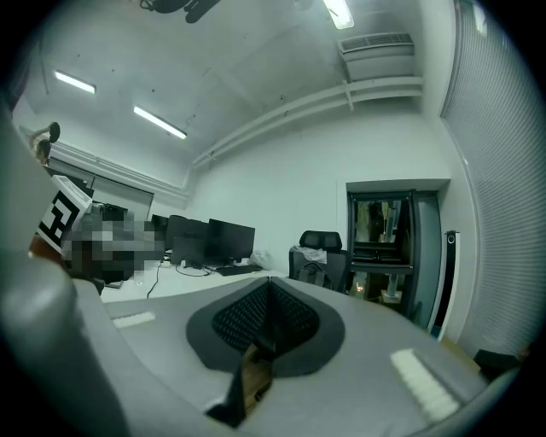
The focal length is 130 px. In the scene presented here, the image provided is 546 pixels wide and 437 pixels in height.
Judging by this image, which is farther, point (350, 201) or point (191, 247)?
point (350, 201)

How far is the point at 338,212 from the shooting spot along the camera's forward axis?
134.5 centimetres

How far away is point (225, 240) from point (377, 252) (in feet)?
6.554

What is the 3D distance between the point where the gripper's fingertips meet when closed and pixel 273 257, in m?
1.670

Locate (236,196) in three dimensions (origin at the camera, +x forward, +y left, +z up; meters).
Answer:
(2.511, 0.696, 0.380)

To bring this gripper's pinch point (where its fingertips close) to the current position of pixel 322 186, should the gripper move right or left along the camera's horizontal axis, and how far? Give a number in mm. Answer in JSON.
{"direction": "right", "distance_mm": 644}

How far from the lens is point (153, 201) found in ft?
10.253

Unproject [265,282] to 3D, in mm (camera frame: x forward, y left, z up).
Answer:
(100, 5, -55)

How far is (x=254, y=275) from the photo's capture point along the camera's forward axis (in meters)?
1.247

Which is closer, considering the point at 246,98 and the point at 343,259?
the point at 343,259

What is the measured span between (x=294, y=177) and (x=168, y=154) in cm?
390.2

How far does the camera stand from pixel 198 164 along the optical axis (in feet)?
11.671

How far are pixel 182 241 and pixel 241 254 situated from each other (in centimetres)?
67.9

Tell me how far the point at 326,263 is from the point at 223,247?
3.385ft

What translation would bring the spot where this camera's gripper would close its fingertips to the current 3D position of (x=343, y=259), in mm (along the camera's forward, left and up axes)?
(896, -624, -327)

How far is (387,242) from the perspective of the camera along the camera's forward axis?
148.9cm

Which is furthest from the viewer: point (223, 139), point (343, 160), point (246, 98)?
point (223, 139)

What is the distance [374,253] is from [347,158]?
53.69 inches

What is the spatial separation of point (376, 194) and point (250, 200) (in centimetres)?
192.5

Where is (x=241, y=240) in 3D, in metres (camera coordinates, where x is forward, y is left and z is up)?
(1.513, 0.368, -0.293)

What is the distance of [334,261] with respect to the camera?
102.9cm

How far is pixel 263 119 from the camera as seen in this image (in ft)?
6.146

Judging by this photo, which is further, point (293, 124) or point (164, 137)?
point (164, 137)

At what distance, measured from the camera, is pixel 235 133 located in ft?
7.453

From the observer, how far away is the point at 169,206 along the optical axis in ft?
11.629

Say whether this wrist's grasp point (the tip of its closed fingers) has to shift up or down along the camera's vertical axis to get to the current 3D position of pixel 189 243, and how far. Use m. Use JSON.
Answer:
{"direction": "down", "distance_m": 0.215}

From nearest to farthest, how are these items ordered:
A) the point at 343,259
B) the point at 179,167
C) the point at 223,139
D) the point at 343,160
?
the point at 343,259 → the point at 343,160 → the point at 223,139 → the point at 179,167
